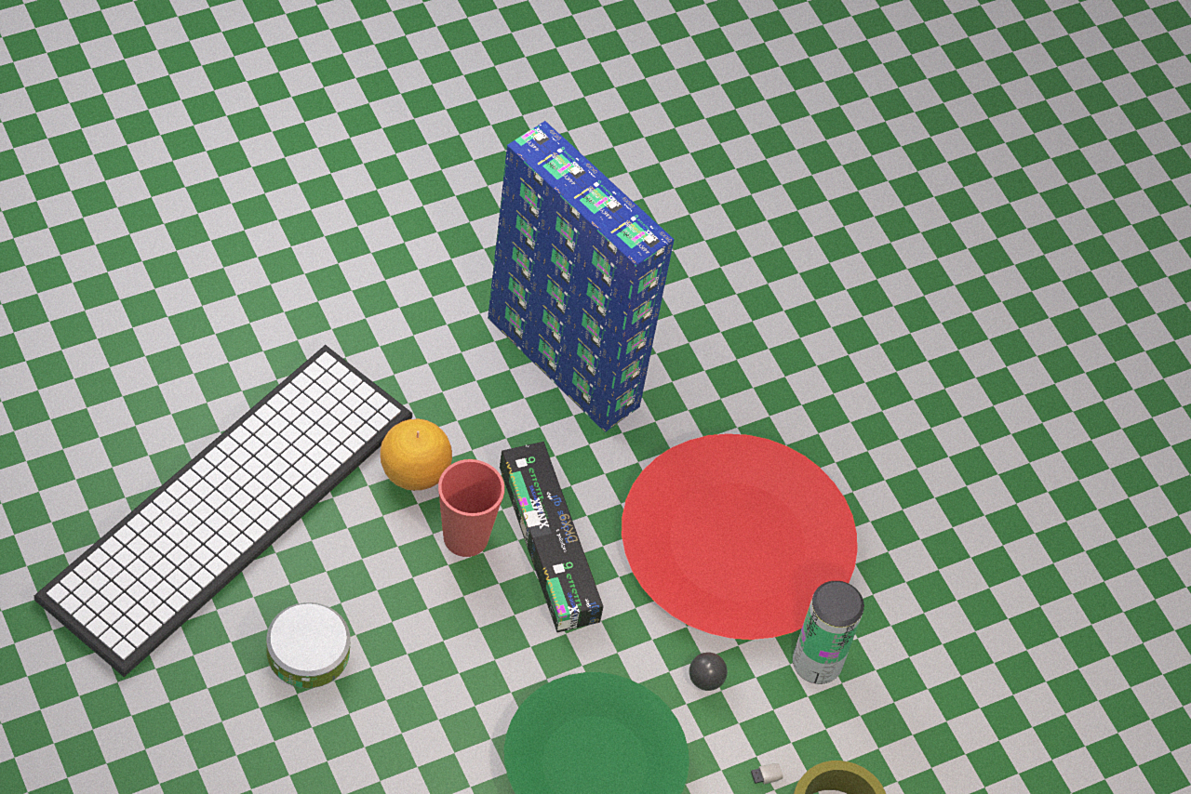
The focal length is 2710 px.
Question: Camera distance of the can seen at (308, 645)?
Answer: 2.75 m

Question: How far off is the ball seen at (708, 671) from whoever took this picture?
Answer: 2.78 m

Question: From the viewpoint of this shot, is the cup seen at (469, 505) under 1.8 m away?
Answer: no

